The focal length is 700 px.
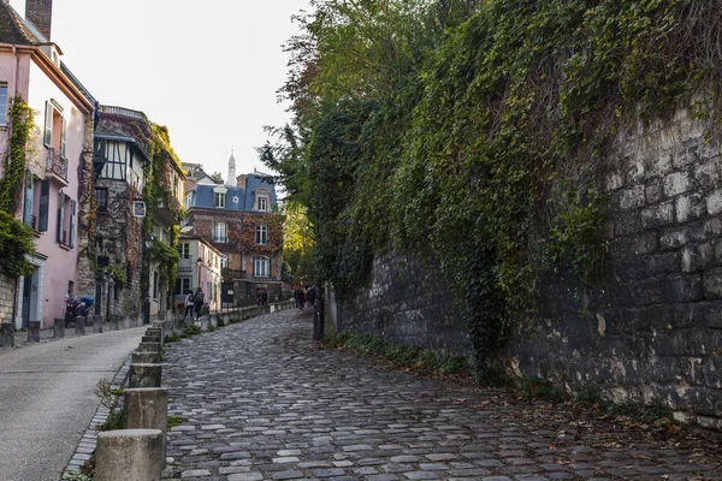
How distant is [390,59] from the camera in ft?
50.0

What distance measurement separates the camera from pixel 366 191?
45.1 feet

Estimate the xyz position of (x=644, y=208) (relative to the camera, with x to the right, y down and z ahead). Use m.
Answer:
(2.42, -0.27, 6.01)

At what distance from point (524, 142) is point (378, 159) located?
226 inches

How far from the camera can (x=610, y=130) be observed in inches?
249

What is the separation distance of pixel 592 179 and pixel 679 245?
1.21m

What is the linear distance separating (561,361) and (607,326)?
0.94 metres

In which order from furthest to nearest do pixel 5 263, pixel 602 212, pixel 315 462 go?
pixel 5 263 → pixel 602 212 → pixel 315 462

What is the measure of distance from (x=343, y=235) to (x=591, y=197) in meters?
9.99

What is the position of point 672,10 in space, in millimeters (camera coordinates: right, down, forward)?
(2451, -1816, 5535)

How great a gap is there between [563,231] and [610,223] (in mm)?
498

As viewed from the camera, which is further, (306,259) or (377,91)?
(306,259)

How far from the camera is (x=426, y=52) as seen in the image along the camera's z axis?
40.5 ft

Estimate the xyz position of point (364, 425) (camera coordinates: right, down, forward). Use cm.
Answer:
(3, 169, 643)

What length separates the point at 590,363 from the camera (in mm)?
6777

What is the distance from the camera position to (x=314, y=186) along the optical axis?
16.7 m

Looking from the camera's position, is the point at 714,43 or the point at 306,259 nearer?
the point at 714,43

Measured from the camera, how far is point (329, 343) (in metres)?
16.6

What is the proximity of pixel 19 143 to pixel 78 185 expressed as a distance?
651 cm

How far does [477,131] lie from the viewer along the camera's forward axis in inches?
337

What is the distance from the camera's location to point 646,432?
5.63m

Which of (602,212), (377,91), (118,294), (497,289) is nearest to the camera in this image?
(602,212)

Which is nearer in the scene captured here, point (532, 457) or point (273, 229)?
point (532, 457)
